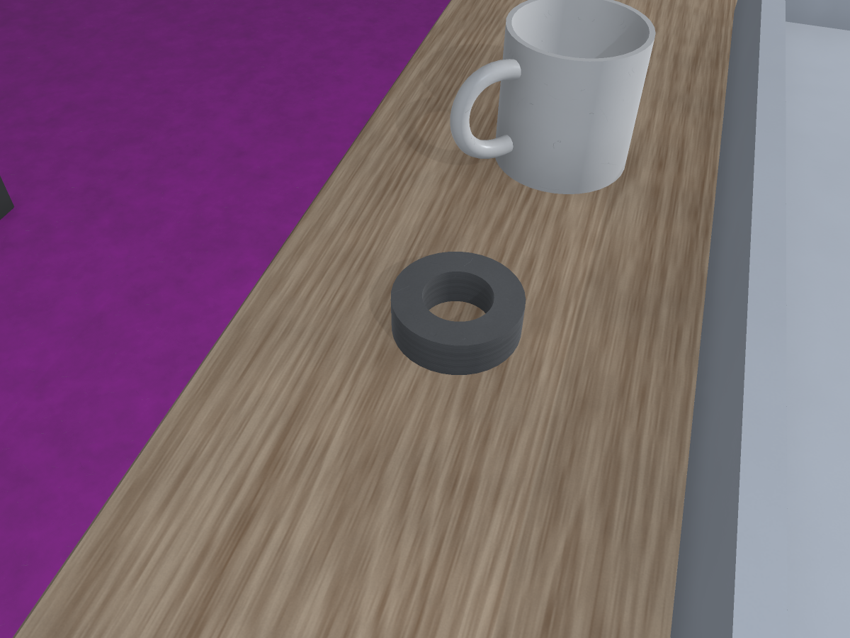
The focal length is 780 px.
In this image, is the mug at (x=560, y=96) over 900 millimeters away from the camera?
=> No
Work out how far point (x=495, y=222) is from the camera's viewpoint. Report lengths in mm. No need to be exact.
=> 411 millimeters
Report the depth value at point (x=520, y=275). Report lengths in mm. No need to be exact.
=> 382 millimeters
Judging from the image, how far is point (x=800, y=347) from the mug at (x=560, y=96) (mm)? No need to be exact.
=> 164 millimeters
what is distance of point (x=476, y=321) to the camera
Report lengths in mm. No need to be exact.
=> 333 millimeters
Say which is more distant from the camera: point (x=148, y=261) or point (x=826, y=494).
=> Point (x=148, y=261)
